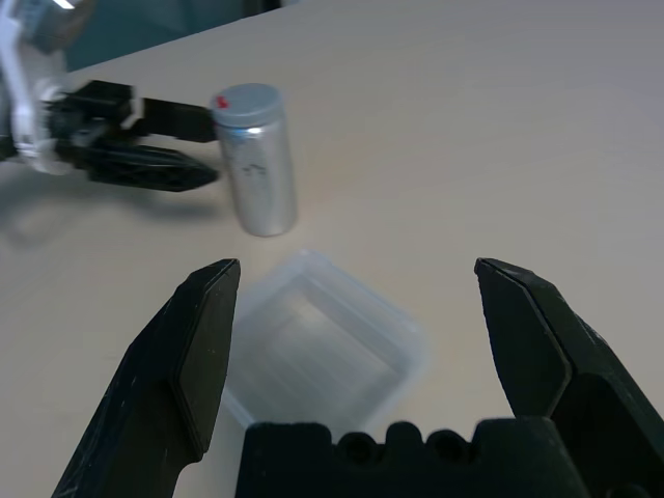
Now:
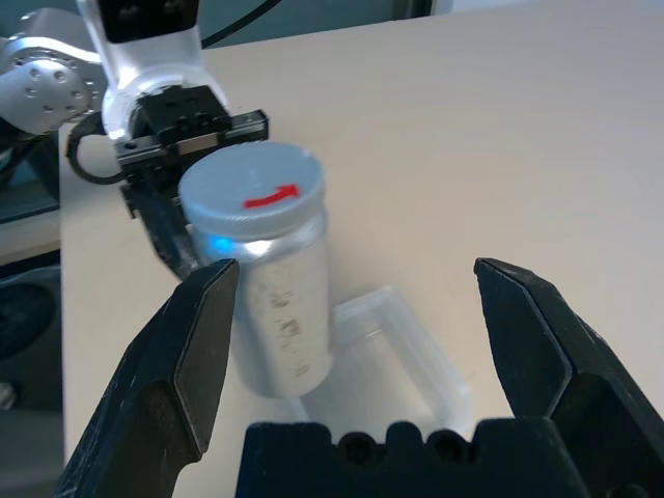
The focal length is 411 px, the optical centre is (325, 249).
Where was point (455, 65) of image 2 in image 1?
[312, 43]
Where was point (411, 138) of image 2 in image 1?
[288, 114]
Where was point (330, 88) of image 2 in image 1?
[192, 88]
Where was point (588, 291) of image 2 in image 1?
[495, 202]
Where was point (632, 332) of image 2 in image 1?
[543, 226]
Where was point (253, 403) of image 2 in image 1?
hidden
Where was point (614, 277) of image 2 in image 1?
[512, 184]
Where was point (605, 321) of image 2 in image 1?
[518, 223]
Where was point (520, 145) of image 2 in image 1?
[393, 96]
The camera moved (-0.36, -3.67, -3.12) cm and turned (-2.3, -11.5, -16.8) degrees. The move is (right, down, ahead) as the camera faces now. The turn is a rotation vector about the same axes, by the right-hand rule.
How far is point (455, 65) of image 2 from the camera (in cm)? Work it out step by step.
Match in image 1: (312, 43)
Lens distortion: small
With the camera's turn undone = (312, 43) rotated by (2.3, 11.5, 16.8) degrees = (461, 33)
Shift in y = 33 − 65 = -32 px
Pixels from centre = 33 − 249 = -216 px
Depth = (focal length × move down − pixels from centre × move ahead) / shift = (411 × (-3.67) − (-216) × (-3.12)) / (-32) = (-1508.37 − 673.92) / (-32) = -2182.29 / (-32) = 68.2 cm
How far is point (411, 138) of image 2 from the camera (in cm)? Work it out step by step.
Match in image 1: (288, 114)
Lens distortion: small
With the camera's turn undone = (288, 114) rotated by (2.3, 11.5, 16.8) degrees = (414, 101)
Shift in y = 101 − 138 = -37 px
Pixels from centre = 101 − 249 = -148 px
Depth = (focal length × move down − pixels from centre × move ahead) / shift = (411 × (-3.67) − (-148) × (-3.12)) / (-37) = (-1508.37 − 461.76) / (-37) = -1970.13 / (-37) = 53.2 cm
